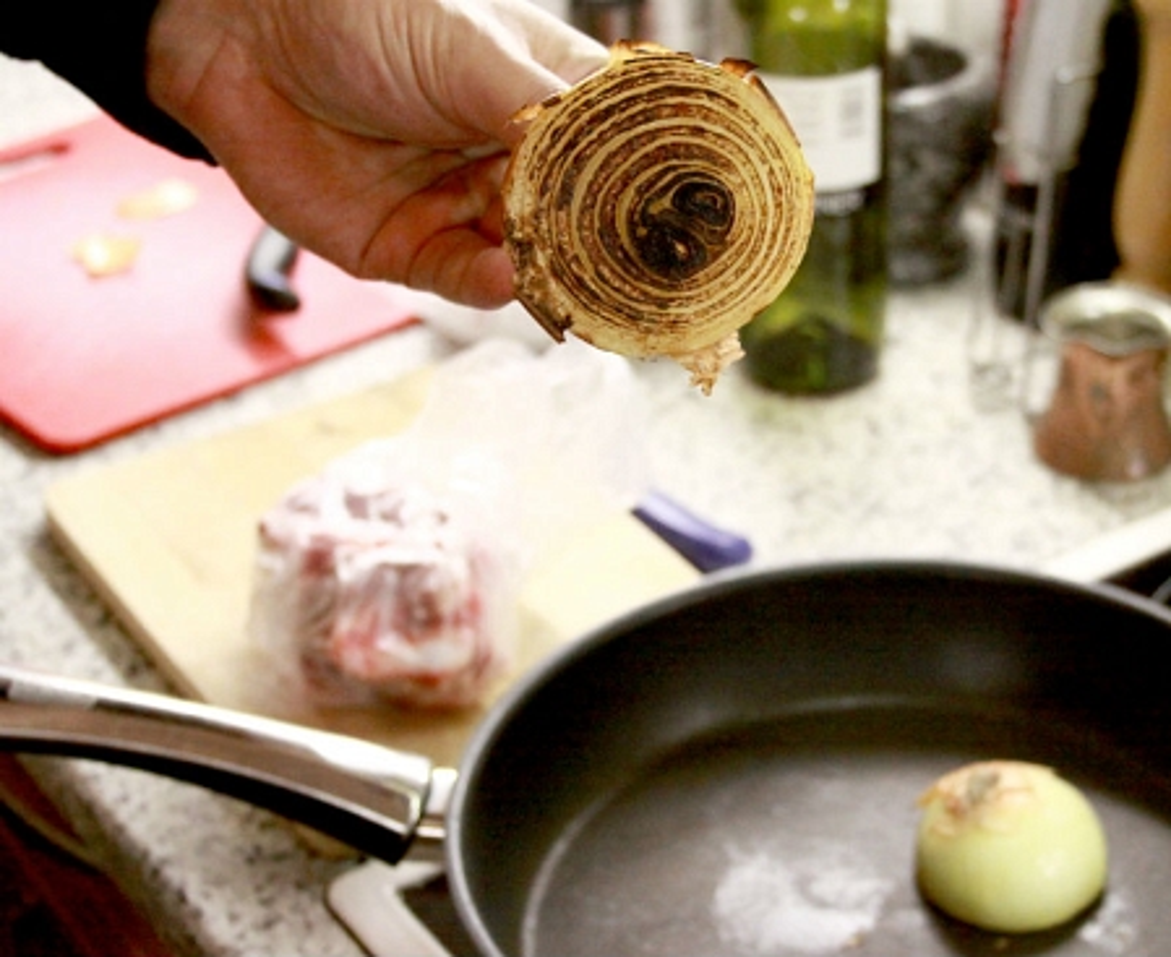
> Looking at this photo, is the charred onion half located at [658, 207] or the bottle label located at [835, 123] farther from where the picture was taken? Tell me briefly.
Probably the bottle label.
> Looking at this photo, is the surface at [58, 572] or the surface at [554, 228] farther from where the picture was taken? Tell me briefly.
Probably the surface at [58, 572].
> Looking at this photo, is the wooden cutting board located at [209, 564] or the surface at [548, 264] farther from where the picture was taken? Tell me briefly.
Probably the wooden cutting board located at [209, 564].
> Tell me the distance between the camera and the blue plastic handle located at [692, 533]. Use centimetres. Answer in a sentence.
That's 107.3 cm.
> In three-dimensional space, how far apart are the bottle label located at [835, 123] and the charred onion half located at [658, 207] (centimetres)? Tell me briefly.
approx 43.6 cm
> How far does the surface at [37, 397] lie from the point of view of this shot (centimetres)? Tell me briefly.
121.7 cm or so.
> Please estimate how far the blue plastic handle located at [692, 533] lies from the wooden cutting board located at [209, 564]. Use centimetres. Answer in a sentence.
That's roughly 22.6 cm.
